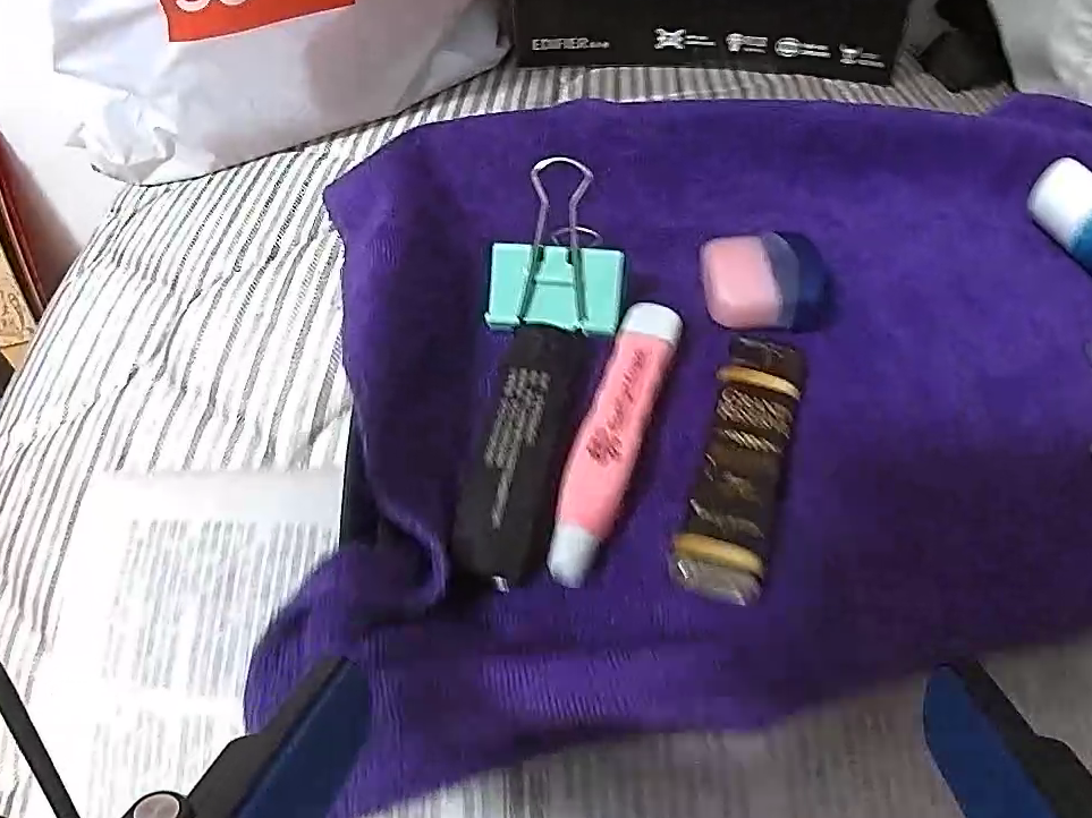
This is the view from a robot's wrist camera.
From the camera's angle, does the teal binder clip near (558,289) head right if it's pushed away from the pink-blue eraser near (762,278)? Return JSON.
Answer:
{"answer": "no"}
If the black marker near (518,465) should be pushed toward the brown-gold bar near (739,470), do the fingers go on its left or right side in the camera image? Return JSON.
Answer:
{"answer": "left"}
For a viewer looking at a mirror reflection of this photo, which item sits on the left-hand side, the pink-blue eraser near (762,278) or the black marker near (518,465)? Return JSON.
Answer:
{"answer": "the pink-blue eraser"}
After swapping the teal binder clip near (558,289) with the brown-gold bar near (739,470), is the brown-gold bar near (739,470) on the left or right side of the teal binder clip near (558,289), as seen by the camera? Return JSON.
Answer:
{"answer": "left"}
